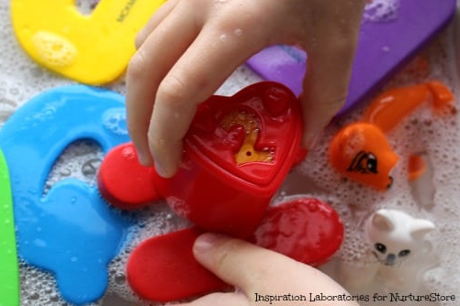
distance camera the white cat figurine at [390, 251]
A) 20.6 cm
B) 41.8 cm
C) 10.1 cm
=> B
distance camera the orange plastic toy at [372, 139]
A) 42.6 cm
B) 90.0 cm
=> A
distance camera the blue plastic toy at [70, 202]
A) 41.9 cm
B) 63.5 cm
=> A
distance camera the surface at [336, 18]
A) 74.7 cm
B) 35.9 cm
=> B
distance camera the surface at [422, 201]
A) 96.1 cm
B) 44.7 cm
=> B
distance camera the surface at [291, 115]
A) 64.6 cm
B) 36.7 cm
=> B
